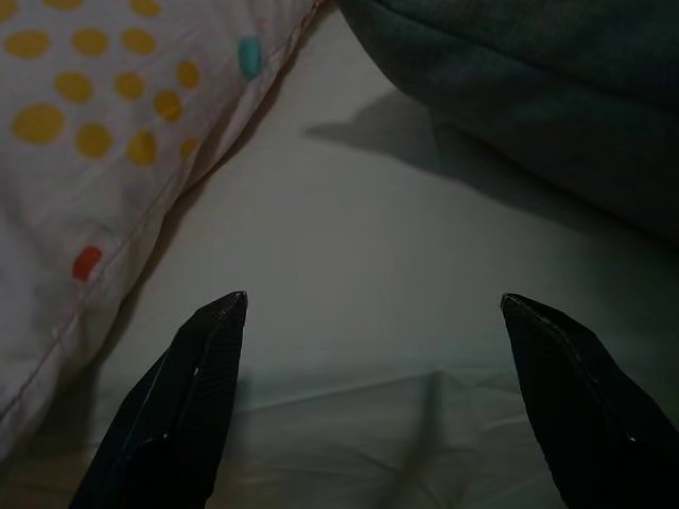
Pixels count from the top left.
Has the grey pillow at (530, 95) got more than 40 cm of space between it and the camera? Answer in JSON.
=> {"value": false}
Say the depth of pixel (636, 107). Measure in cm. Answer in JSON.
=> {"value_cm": 16.8}
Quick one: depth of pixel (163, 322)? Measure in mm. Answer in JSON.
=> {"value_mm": 200}
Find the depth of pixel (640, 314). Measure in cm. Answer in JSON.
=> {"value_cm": 19.9}
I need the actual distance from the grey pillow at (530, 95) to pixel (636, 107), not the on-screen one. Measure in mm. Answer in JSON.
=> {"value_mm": 40}
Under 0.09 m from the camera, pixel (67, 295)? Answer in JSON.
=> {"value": false}
